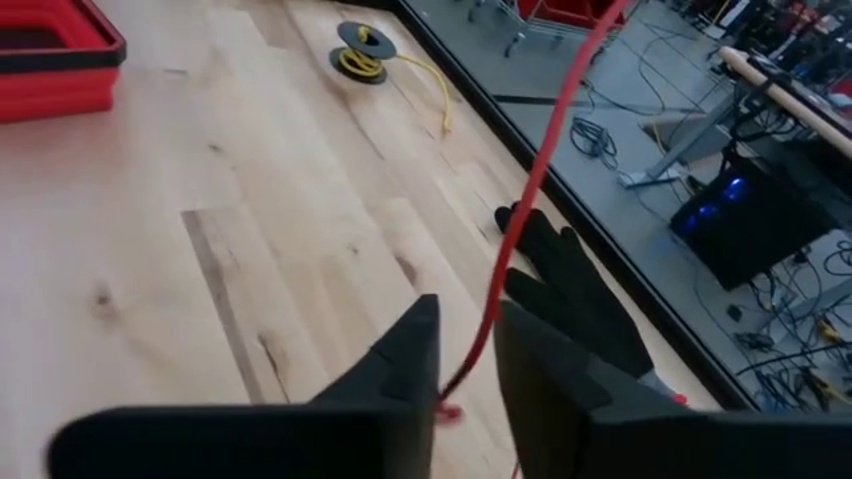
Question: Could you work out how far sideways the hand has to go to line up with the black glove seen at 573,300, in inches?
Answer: 4 right

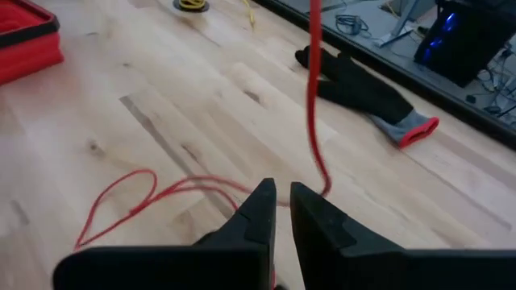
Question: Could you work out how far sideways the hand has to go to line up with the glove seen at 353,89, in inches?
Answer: 5 right

